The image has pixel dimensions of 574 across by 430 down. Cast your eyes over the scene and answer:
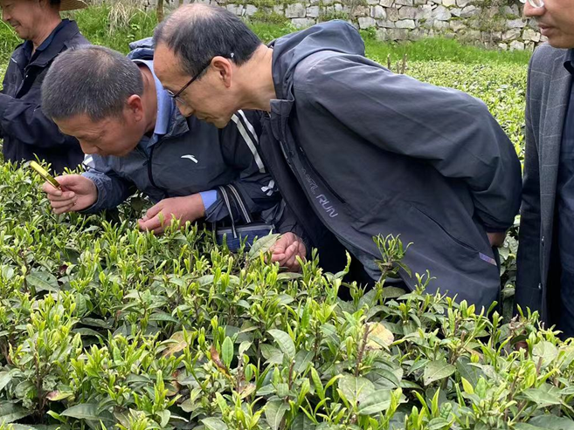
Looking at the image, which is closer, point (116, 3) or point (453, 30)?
point (116, 3)

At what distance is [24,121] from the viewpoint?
327 centimetres

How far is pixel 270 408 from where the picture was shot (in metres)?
1.30

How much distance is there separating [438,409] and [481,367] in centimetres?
16

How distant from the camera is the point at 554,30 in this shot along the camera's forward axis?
1.94 m

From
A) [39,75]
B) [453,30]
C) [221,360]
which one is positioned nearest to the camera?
[221,360]

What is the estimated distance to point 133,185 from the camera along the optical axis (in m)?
2.94

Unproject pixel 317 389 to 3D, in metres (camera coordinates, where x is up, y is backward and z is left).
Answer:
(-0.32, -1.32, -0.06)

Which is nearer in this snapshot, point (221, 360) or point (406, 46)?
point (221, 360)

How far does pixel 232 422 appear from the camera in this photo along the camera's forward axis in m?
1.22

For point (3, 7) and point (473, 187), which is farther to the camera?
point (3, 7)

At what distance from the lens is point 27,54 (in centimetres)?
383

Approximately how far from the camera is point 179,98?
2.37 meters

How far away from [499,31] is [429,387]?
1693 centimetres

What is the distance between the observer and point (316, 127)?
2.15 metres

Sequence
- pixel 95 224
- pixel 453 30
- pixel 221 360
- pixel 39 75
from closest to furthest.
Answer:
1. pixel 221 360
2. pixel 95 224
3. pixel 39 75
4. pixel 453 30

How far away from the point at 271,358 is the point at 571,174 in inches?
47.1

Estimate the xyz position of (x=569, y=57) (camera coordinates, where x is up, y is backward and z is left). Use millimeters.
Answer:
(480, -2124, -856)

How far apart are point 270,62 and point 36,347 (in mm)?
1277

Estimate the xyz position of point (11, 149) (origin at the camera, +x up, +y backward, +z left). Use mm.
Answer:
(331, -3516, 1391)

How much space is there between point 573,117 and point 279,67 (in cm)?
92

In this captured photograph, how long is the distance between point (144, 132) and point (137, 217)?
0.37 metres

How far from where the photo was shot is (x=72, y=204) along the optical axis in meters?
2.59
